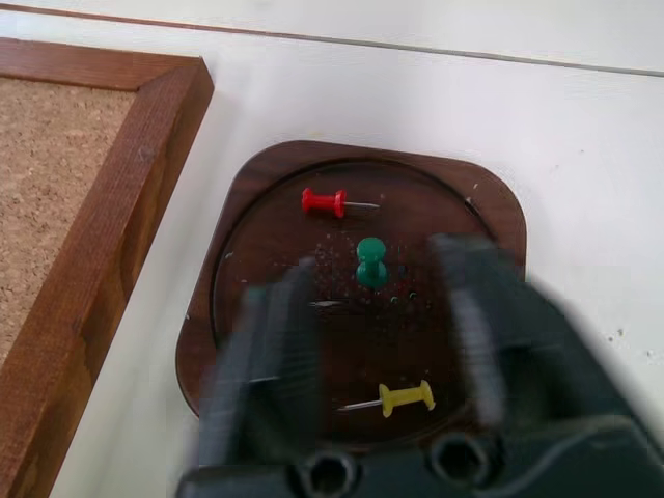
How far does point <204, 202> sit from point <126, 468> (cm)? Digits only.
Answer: 9.3
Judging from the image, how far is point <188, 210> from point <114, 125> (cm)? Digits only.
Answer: 4.5
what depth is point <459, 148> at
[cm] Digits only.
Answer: 16.1
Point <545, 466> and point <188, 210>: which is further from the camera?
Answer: point <188, 210>
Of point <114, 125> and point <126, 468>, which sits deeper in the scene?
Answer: point <114, 125>
